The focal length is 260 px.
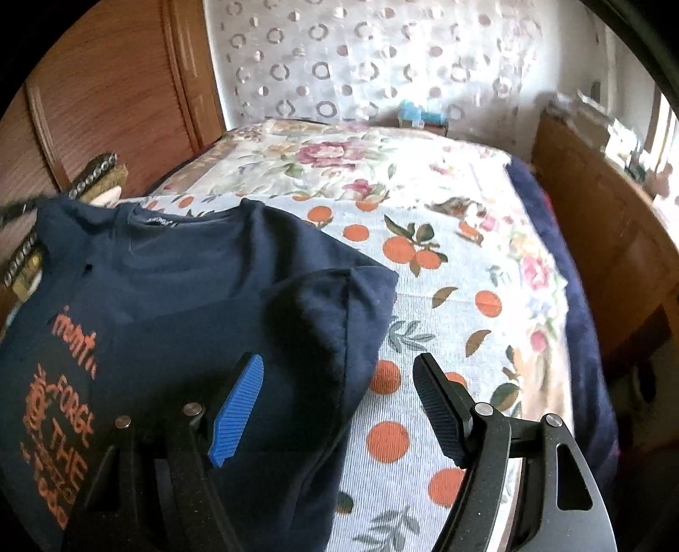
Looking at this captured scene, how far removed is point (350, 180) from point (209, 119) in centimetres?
164.6

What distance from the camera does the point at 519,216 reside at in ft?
1.878

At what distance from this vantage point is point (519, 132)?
4.070 feet

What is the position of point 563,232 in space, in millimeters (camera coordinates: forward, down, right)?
(1014, -321, 1202)

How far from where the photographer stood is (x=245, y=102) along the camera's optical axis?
1576 millimetres

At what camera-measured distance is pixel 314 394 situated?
11.1cm

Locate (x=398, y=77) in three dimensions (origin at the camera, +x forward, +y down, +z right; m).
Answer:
(1.261, -1.364, 0.393)

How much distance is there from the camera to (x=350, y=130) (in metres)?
1.006

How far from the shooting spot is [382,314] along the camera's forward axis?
0.134 metres

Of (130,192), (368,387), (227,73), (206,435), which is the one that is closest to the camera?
(206,435)

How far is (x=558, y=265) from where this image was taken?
0.459 metres

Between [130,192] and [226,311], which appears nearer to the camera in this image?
[226,311]

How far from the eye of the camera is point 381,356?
0.417 ft

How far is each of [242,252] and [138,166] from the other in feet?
3.410

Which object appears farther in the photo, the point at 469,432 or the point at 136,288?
the point at 136,288

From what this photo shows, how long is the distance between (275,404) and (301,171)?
29.59 inches

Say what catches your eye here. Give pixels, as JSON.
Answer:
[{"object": "orange-print sheet", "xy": [458, 306]}]

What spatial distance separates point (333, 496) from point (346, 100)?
6.358ft
